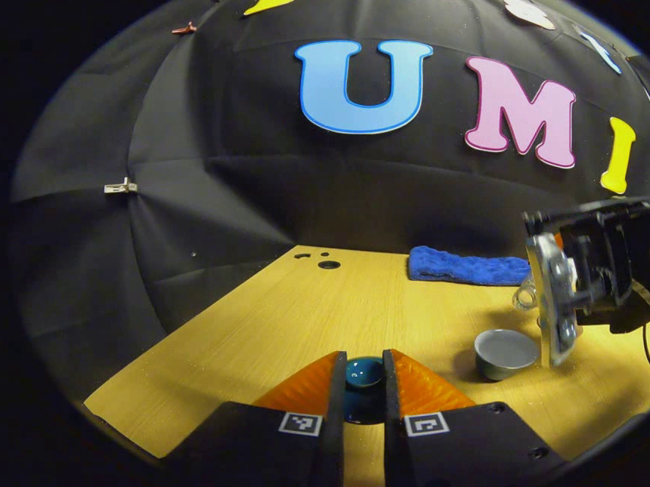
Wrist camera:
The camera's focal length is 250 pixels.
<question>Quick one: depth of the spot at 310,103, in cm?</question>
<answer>Estimated at 48.6cm.</answer>
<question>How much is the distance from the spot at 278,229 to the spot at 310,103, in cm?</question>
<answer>I'd say 41.1cm.</answer>
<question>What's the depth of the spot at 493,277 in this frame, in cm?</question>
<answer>That's 44.8cm.</answer>
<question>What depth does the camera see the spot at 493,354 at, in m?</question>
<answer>It's roughly 0.191m from the lens.</answer>
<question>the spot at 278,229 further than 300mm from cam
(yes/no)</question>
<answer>yes</answer>
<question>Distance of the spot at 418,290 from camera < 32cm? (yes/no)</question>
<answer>no</answer>
